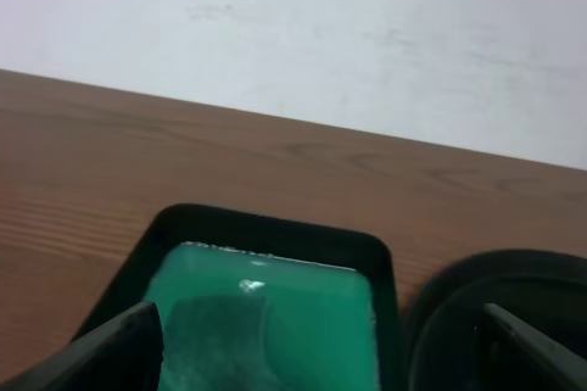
Question: Are the gripper fingertips closer than 0.1 meters to the teal-filled rectangular tray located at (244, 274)?
Answer: no

